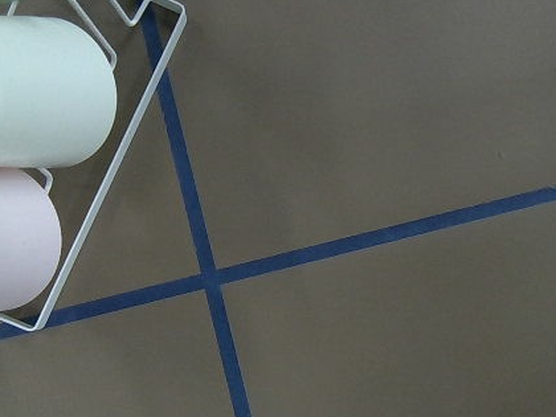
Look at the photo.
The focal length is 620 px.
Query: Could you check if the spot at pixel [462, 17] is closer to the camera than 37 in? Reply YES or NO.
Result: YES
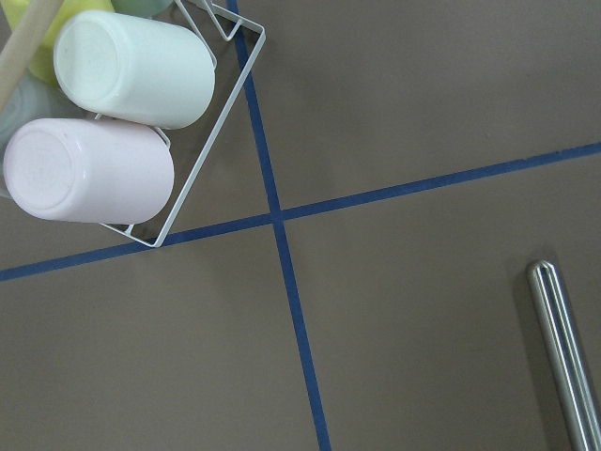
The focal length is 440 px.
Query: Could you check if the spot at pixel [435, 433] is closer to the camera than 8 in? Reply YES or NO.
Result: NO
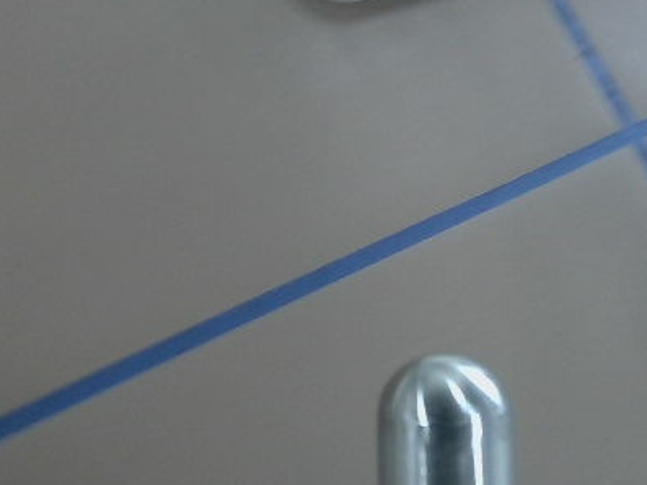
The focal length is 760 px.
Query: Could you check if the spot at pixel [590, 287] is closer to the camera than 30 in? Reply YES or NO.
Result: YES
